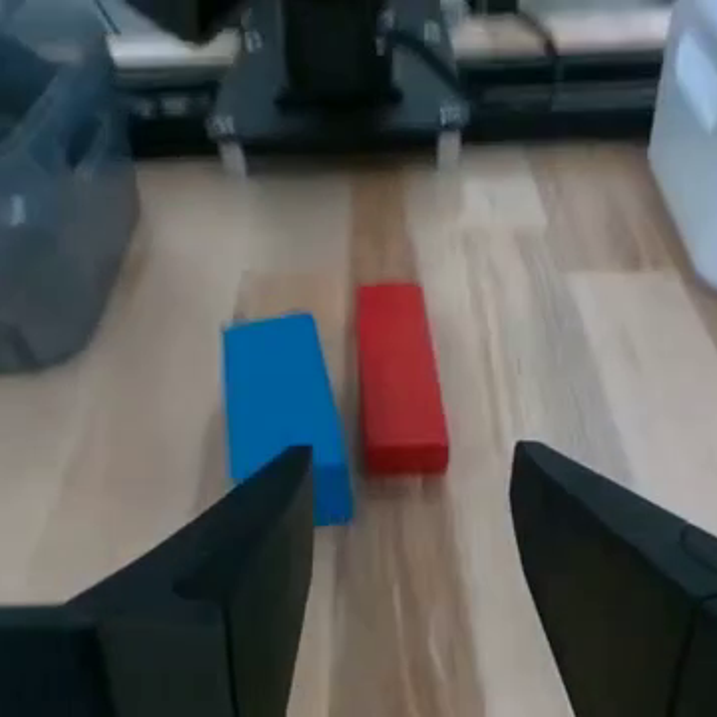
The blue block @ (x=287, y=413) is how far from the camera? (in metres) 0.179 metres
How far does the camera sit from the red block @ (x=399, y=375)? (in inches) 8.2 inches
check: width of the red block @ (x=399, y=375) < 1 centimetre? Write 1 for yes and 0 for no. 0
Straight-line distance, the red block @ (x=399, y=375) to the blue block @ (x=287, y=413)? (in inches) 1.8 inches
